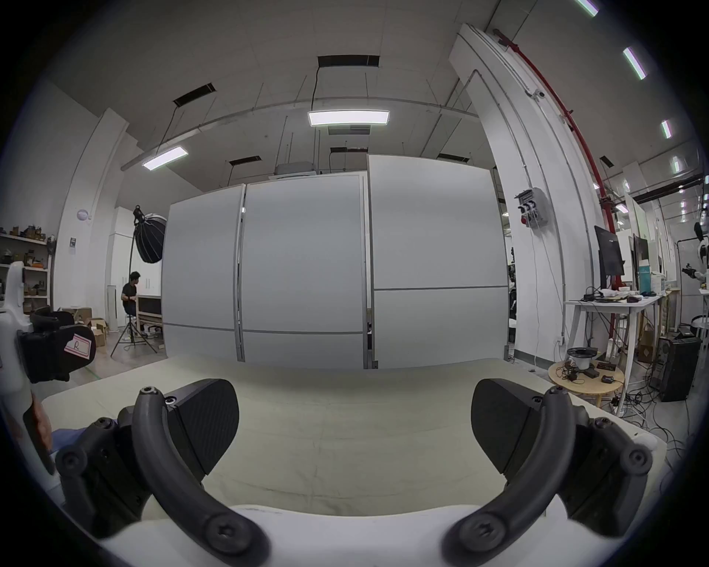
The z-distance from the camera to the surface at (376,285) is 149.0cm.
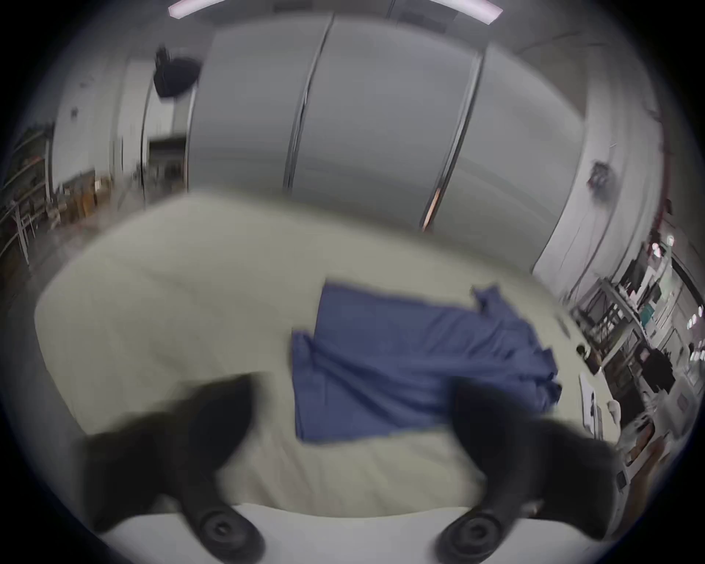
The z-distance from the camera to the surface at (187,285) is 33.3cm.
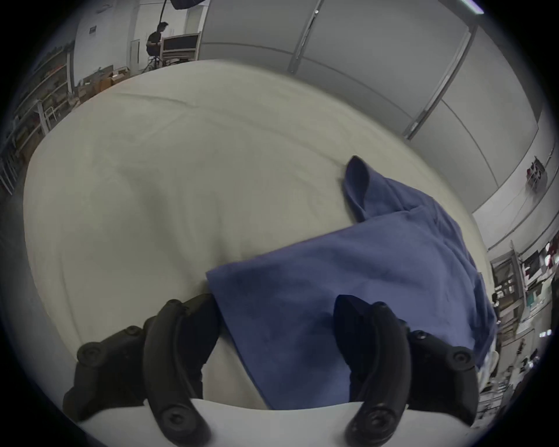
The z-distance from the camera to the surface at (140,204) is 9.6cm.
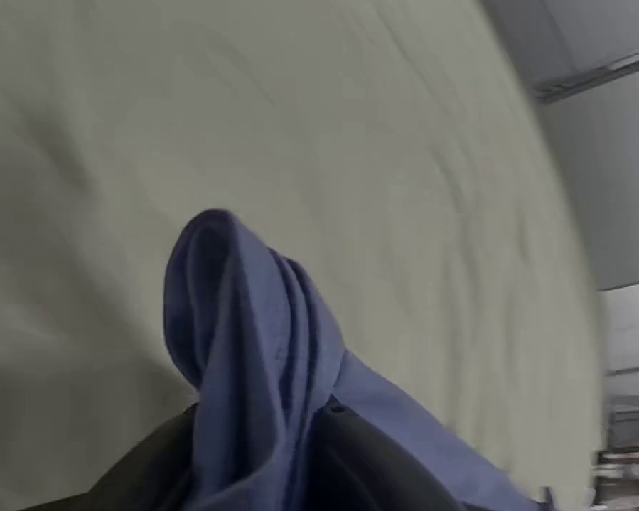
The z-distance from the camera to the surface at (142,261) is 12.9cm.
